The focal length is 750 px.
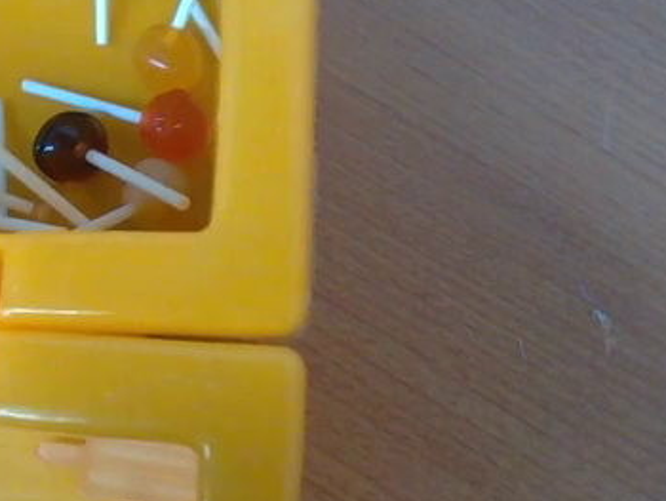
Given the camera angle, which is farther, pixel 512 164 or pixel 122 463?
pixel 512 164

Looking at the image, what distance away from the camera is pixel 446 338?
0.154 m

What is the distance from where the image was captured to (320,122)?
16.2 cm

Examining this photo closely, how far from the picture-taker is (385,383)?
0.152m

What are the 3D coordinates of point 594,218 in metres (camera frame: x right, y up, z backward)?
(0.054, 0.006, -0.161)

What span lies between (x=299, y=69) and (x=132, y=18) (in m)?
0.093

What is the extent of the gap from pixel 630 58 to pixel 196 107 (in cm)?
9.3

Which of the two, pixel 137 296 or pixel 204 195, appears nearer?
pixel 137 296

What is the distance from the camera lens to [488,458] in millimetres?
150

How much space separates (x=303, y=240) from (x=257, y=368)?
14 millimetres

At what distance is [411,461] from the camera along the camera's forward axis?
0.488 feet

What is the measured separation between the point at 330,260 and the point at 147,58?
2.16 inches

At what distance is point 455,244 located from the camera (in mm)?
158

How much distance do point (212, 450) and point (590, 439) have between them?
4.13 inches

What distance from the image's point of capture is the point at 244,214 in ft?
0.249

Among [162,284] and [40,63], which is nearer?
[162,284]

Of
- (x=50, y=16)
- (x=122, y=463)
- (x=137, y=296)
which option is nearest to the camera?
(x=137, y=296)

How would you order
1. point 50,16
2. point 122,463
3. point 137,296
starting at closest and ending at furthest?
point 137,296
point 122,463
point 50,16

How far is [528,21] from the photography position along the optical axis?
0.555 ft

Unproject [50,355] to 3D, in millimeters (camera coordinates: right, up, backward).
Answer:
(-28, -10, -71)

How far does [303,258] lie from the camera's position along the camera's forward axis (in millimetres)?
76

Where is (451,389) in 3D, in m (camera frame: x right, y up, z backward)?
(0.024, -0.028, -0.152)
